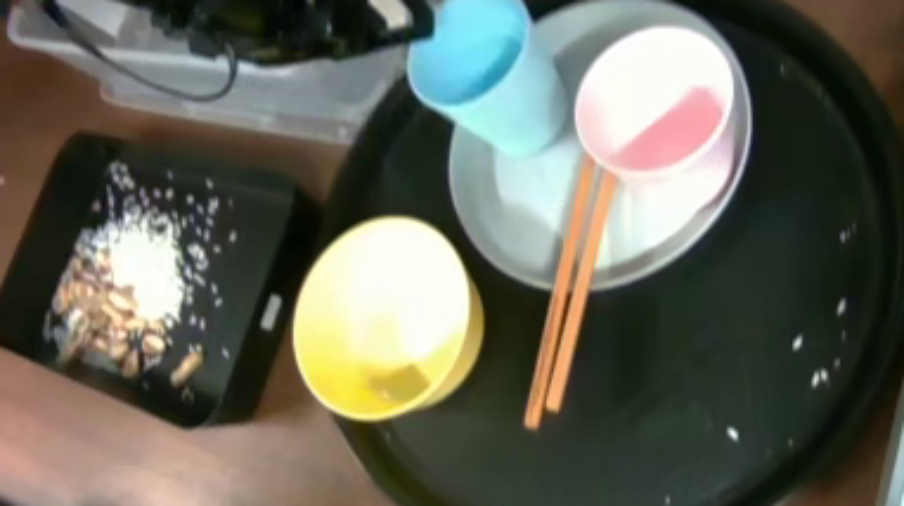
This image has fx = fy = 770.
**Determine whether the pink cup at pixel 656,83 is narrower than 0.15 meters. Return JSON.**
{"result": true}

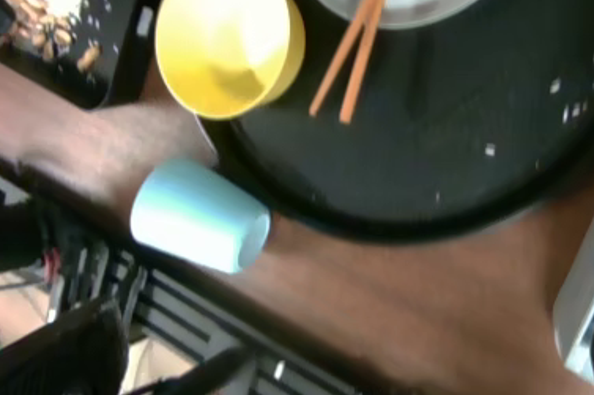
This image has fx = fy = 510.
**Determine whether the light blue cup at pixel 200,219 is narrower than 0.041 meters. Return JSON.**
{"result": false}

